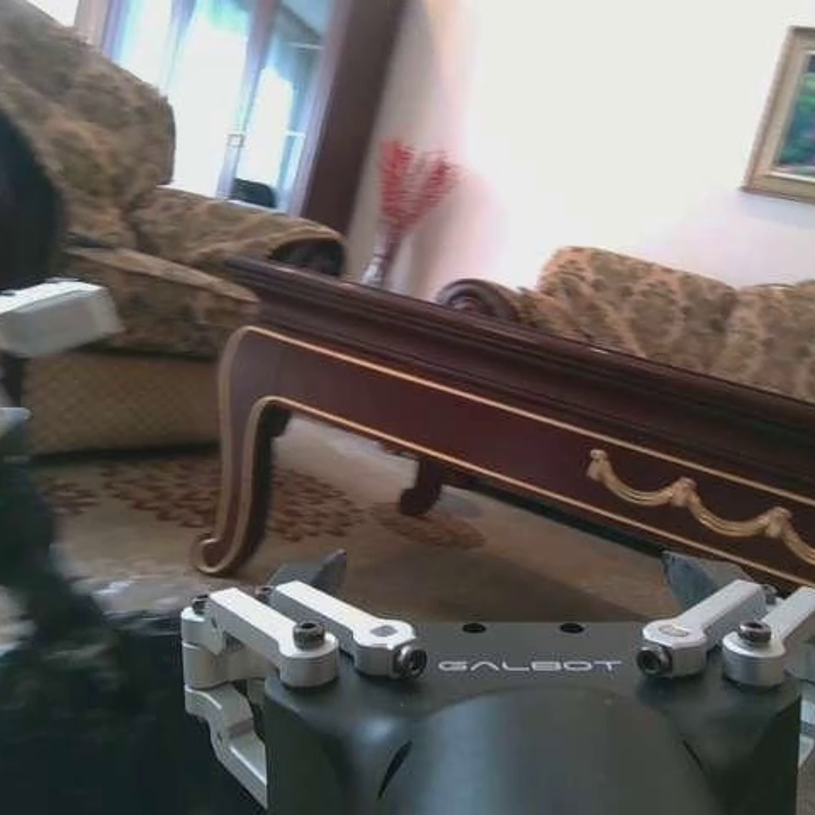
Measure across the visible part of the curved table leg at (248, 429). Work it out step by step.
Real size ≈ 38.6 cm
Endpoints: (227, 573), (262, 336)
Size in pixels = sqrt((262 - 227)^2 + (573 - 336)^2) = 240 px
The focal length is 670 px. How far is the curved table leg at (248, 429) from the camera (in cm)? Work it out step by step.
Distance = focal length * real size / size in pixels = 670 * 38.6 / 240 = 107.8 cm
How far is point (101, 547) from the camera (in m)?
1.061
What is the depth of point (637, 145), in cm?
285.6
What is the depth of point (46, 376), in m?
1.227
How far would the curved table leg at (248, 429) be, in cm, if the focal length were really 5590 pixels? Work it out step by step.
Distance = focal length * real size / size in pixels = 5590 * 38.6 / 240 = 899.1 cm
